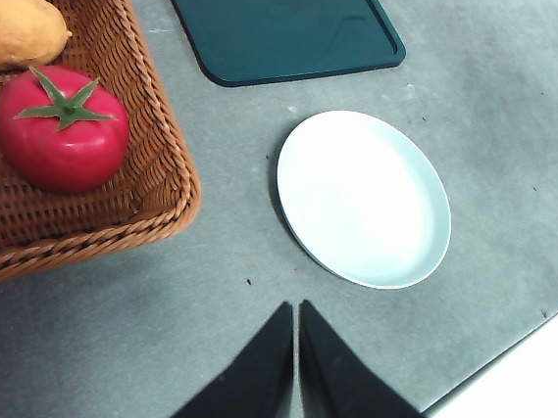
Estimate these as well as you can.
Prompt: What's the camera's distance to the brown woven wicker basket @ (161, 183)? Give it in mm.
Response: About 325 millimetres.

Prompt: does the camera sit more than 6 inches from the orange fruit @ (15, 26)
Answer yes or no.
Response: Yes.

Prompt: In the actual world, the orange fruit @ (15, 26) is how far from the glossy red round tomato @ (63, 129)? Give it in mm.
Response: About 99 millimetres.

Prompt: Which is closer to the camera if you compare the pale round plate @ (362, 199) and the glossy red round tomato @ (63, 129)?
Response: The glossy red round tomato.

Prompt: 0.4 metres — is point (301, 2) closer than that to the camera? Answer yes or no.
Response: No.

